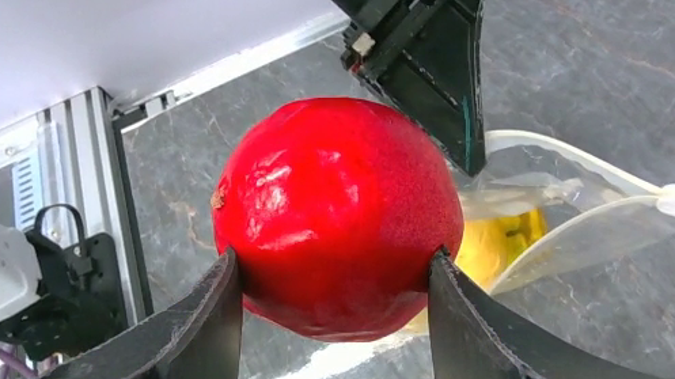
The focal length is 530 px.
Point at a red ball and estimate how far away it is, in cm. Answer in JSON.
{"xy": [336, 201], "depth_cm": 13.2}
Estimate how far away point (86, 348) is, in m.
0.489
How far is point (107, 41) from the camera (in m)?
0.636
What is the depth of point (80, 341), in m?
0.477
